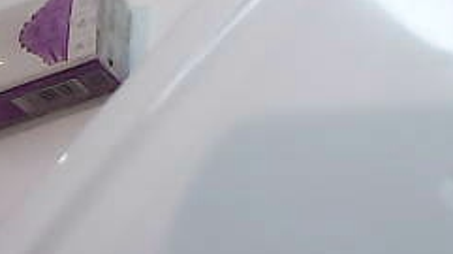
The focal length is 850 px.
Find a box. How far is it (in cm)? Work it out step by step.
Pixel: (51, 53)
Edge pixels: (20, 3), (55, 109)
Size in pixels = sqrt((55 - 20)**2 + (109 - 3)**2) = 112 px
True size ~ 5.4 cm
Depth = focal length * true size / size in pixels = 850 * 5.4 / 112 = 41.0 cm
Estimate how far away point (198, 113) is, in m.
0.360
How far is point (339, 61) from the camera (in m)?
0.352
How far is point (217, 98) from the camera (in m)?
0.360
